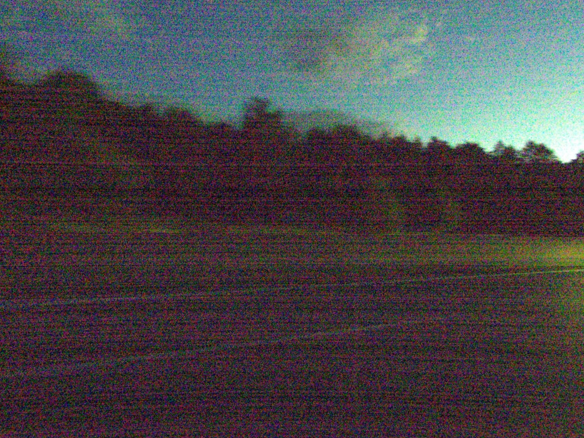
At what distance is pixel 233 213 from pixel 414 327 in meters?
68.0

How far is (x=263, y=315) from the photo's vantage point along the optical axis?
6.93 meters

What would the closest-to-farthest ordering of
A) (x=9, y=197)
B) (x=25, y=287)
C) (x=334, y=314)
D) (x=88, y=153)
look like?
(x=334, y=314) < (x=25, y=287) < (x=9, y=197) < (x=88, y=153)

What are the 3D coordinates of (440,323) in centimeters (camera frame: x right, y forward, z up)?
(228, 664, -154)

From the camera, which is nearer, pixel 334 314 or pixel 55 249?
pixel 334 314

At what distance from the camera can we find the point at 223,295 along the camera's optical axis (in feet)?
28.3

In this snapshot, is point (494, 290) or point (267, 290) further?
point (494, 290)

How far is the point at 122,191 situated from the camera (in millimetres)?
31162

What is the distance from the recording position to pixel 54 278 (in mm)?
8537

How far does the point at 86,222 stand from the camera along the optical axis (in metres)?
30.8

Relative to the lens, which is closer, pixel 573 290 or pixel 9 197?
pixel 573 290

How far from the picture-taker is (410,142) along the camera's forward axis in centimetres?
7866

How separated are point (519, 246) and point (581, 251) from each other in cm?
445

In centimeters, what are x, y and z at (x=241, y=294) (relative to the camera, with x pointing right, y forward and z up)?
(-104, 878, -147)

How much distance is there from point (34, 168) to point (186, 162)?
2841 centimetres

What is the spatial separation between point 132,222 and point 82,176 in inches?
226

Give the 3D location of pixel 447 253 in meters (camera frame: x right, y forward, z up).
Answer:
(5.22, 14.49, -1.12)

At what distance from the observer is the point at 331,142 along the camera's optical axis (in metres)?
75.6

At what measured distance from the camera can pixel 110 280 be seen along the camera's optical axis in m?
9.01

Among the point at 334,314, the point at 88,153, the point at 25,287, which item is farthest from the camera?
the point at 88,153

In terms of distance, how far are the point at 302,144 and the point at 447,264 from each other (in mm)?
57154

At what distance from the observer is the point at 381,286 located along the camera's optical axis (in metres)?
10.5

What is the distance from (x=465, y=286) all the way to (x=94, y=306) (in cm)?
837
